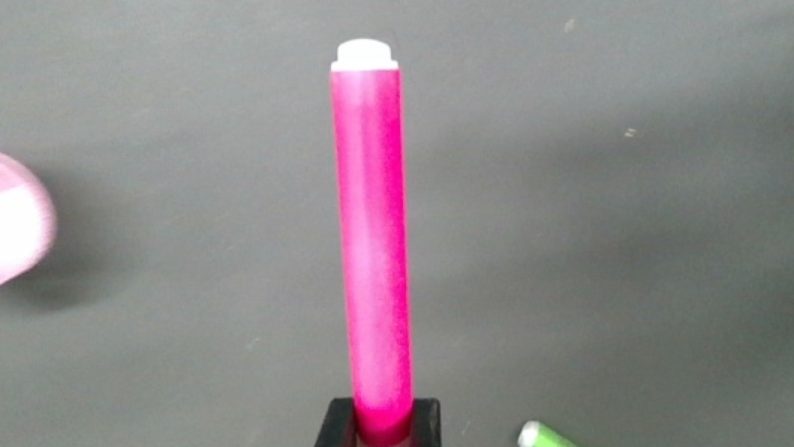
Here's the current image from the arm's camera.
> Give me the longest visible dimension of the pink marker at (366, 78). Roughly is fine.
Looks like 10 centimetres.
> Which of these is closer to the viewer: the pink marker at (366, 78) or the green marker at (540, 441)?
the pink marker
